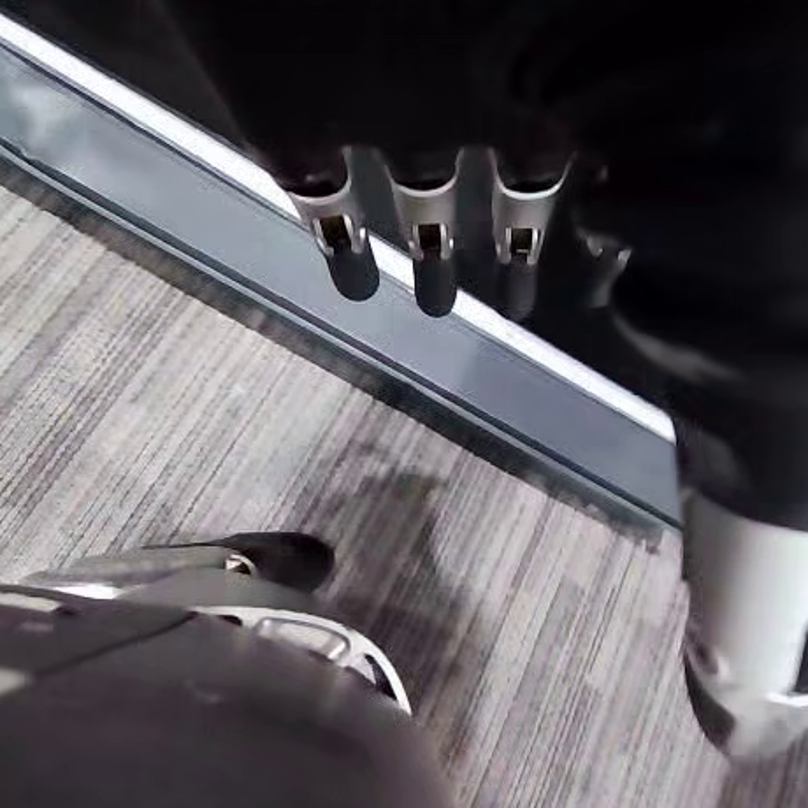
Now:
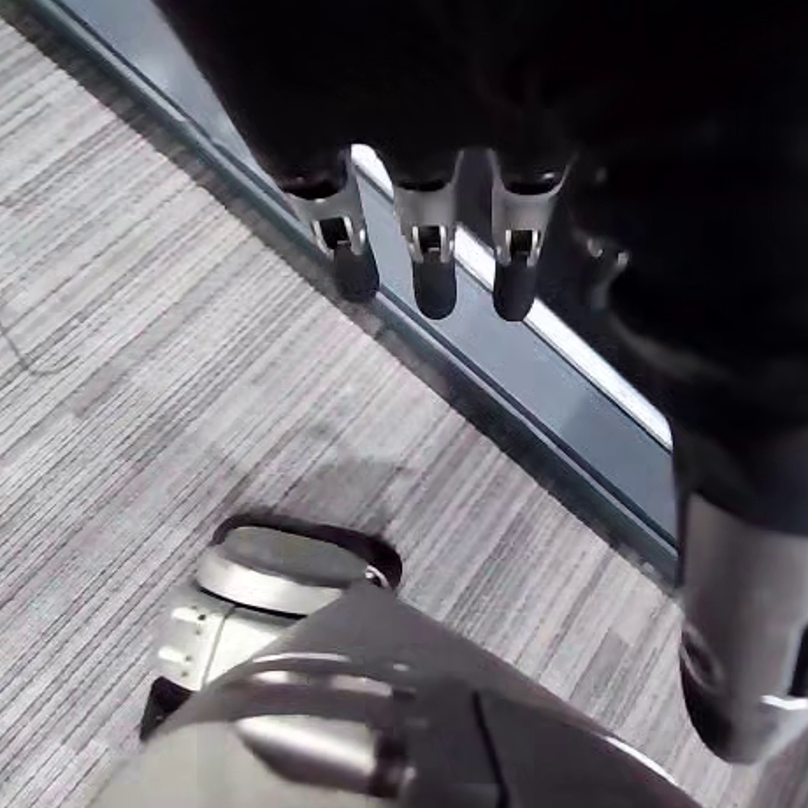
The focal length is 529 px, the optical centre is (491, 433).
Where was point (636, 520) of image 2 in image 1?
[554, 460]
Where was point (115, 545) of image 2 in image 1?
hidden
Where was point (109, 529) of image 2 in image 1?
[8, 580]
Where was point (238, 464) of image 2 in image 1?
[132, 488]
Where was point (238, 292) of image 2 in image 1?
[100, 312]
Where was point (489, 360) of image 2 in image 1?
[362, 326]
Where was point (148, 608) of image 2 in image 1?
hidden
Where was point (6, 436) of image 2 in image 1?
out of view
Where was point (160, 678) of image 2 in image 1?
hidden
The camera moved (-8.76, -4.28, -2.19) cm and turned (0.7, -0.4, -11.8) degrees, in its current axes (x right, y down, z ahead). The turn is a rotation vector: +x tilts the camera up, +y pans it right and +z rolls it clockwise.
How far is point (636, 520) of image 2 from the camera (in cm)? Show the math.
Match in image 1: (554, 460)
Lens distortion: small
With the camera's turn undone = (554, 460) rotated by (-0.7, 0.4, 11.8) degrees = (550, 479)
Parallax in x = 550 - 636 = -86 px
Pixels from centre = 550 - 491 = 59 px
Depth = (focal length · move right - pixels from centre · move ahead) / parallax = (529 · (-8.76) - 59 · (-2.19)) / (-86) = (-4634.04 - (-129.21)) / (-86) = -4504.83 / (-86) = 52.4 cm
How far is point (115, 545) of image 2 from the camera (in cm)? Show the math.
Match in image 1: hidden, so can't triangulate
Depth by eye ≈ 48.8 cm
